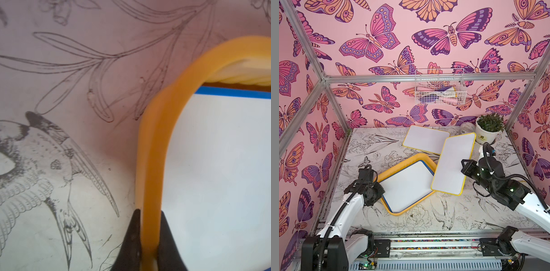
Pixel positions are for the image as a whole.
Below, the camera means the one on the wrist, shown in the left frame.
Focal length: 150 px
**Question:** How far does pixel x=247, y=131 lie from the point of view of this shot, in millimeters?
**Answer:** 121mm.

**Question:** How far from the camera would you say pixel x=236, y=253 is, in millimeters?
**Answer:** 158mm.

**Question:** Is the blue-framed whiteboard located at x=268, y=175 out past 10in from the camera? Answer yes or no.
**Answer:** No.

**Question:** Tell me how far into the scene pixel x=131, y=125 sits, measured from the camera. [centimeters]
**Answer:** 12.7cm.

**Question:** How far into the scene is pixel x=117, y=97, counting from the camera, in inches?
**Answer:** 4.7in.

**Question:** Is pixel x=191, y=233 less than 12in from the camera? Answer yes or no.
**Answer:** Yes.

